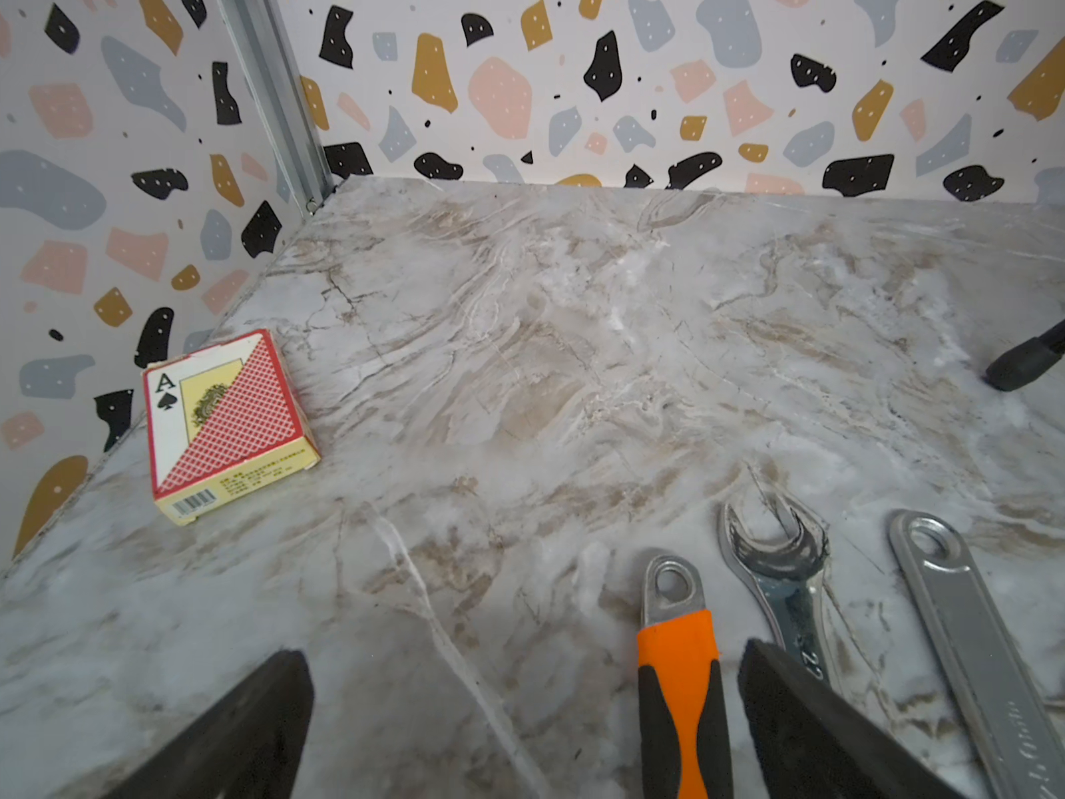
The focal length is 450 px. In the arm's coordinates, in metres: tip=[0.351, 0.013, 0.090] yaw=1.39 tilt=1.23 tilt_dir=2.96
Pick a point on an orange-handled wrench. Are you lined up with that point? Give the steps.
Orange-handled wrench: pixel (676, 642)
Going straight down, the gripper lands at: (528, 743)
Gap right in the image ≈ 0.053 m
Gap up in the image ≈ 0.026 m
Image right, in the arm's axes = (cos(yaw), sin(yaw)) = (cos(1.39), sin(1.39)) = (0.180, 0.984)
Image up, in the arm's axes = (-sin(yaw), cos(yaw)) = (-0.984, 0.180)
Move = gap right × image right + gap up × image up = 0.053 × (0.180, 0.984) + 0.026 × (-0.984, 0.180) = (-0.016, 0.057) m
Goal = tip + move = (0.351, 0.013) + (-0.016, 0.057) = (0.335, 0.070) m
Length of the move = √((-0.016)² + 0.057²) = 0.059 m
Lined up (within 0.02 m)? 0.059 ≥ 0.02, so no
